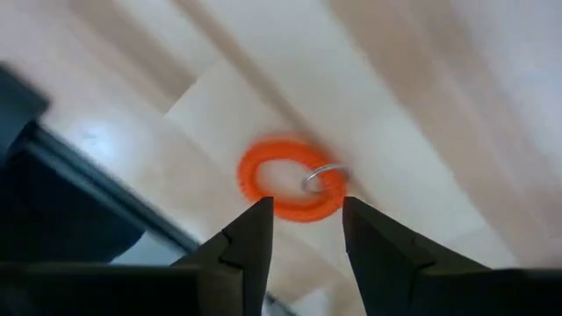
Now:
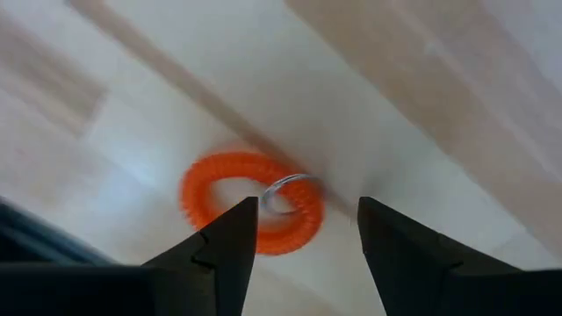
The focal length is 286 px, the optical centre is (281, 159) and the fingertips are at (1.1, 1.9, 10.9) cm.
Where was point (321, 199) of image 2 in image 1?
[344, 181]
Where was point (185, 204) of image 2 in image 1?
[240, 182]
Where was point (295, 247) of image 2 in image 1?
[321, 217]
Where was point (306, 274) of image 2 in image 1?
[323, 241]
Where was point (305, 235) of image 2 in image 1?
[328, 210]
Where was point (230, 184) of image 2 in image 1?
[276, 165]
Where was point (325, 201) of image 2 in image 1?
[346, 183]
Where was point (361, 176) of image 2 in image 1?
[377, 166]
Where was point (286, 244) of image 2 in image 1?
[314, 215]
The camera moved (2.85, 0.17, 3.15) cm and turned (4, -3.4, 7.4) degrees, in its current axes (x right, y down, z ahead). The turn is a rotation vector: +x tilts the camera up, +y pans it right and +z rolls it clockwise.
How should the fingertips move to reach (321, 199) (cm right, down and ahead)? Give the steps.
Same point in image 1: (344, 181)
Lens distortion: small
Without the rotation = (344, 181) rotated by (-4, 3.4, -7.4) degrees = (366, 192)
Parallax in x = 366 - 321 = 45 px
Pixels from centre = 366 - 281 = 85 px
Depth = (focal length * move right - pixels from centre * move ahead) / parallax = (286 * 2.85 - 85 * 3.15) / 45 = (815.1 - 267.75) / 45 = 547.35 / 45 = 12.2 cm
Right of the camera = (x - centre x) * depth / focal length = (321 - 281) * 12.2 / 286 = 1.7 cm
Down from the camera = (y - centre y) * depth / focal length = (199 - 159) * 12.2 / 286 = 1.7 cm
Offset = (right, down, depth) - fingertips = (1.7, 1.7, 12.2) - (1.1, 1.9, 10.9) = (0.6, -0.2, 1.3) cm
Between the fingers? maybe
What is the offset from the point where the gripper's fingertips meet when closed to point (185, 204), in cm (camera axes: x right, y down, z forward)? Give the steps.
Same point in image 1: (240, 182)
Lens distortion: small
Without the rotation = (240, 182) rotated by (-4, 3.4, -7.4) degrees = (261, 206)
Parallax in x = 261 - 185 = 76 px
Pixels from centre = 261 - 281 = -20 px
Depth = (focal length * move right - pixels from centre * move ahead) / parallax = (286 * 2.85 - (-20) * 3.15) / 76 = (815.1 - (-63)) / 76 = 878.1 / 76 = 11.6 cm
Right of the camera = (x - centre x) * depth / focal length = (185 - 281) * 11.6 / 286 = -3.9 cm
Down from the camera = (y - centre y) * depth / focal length = (204 - 159) * 11.6 / 286 = 1.8 cm
Offset = (right, down, depth) - fingertips = (-3.9, 1.8, 11.6) - (1.1, 1.9, 10.9) = (-5.0, -0.1, 0.7) cm
Between the fingers? maybe
